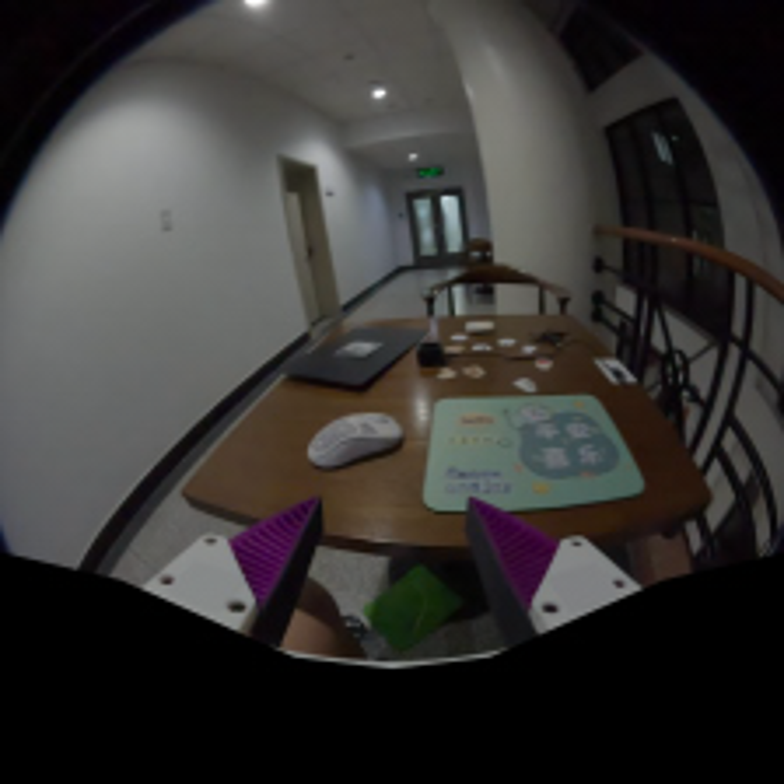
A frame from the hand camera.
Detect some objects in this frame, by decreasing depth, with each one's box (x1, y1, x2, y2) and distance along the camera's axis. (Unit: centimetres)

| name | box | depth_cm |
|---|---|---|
| wooden chair | [424, 266, 570, 315] | 137.3 |
| green mouse pad | [364, 567, 462, 651] | 73.0 |
| black laptop | [287, 326, 427, 388] | 63.8 |
| small black box | [416, 340, 444, 368] | 57.5 |
| white card | [595, 357, 637, 385] | 45.6 |
| white computer mouse | [308, 413, 402, 469] | 36.4 |
| green mouse pad | [424, 396, 644, 511] | 33.4 |

